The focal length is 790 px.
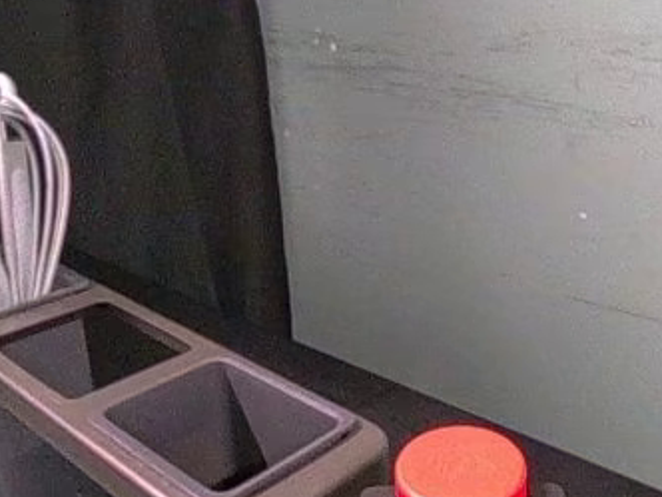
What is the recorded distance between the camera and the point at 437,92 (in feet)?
2.670

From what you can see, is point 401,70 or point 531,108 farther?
point 401,70

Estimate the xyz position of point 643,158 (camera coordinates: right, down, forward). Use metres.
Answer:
(0.280, -0.081, 0.680)

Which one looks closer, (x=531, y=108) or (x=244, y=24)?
(x=531, y=108)

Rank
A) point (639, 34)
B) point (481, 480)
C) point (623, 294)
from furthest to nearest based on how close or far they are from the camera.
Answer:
point (623, 294) → point (639, 34) → point (481, 480)

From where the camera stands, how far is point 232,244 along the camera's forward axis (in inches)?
40.80

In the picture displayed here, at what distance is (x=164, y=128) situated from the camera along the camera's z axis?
0.978 metres

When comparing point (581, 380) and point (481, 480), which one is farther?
point (581, 380)

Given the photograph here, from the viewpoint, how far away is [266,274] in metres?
1.051

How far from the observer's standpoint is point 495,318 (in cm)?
85.1

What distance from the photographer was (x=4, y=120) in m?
0.309

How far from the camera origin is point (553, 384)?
823mm

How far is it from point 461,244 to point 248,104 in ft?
1.036

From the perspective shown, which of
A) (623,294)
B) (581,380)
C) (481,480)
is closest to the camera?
(481,480)

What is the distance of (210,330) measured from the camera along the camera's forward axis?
0.651m

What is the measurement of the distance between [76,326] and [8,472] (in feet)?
0.224

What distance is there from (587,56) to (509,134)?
0.374 feet

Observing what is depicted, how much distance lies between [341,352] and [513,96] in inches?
17.40

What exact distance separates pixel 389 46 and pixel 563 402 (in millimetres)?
424

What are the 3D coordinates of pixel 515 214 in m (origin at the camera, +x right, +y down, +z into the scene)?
(0.190, -0.035, 0.793)

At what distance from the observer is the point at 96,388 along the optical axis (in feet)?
0.999

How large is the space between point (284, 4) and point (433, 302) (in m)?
0.393

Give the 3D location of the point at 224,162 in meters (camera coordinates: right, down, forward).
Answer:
(-0.131, -0.108, 0.995)
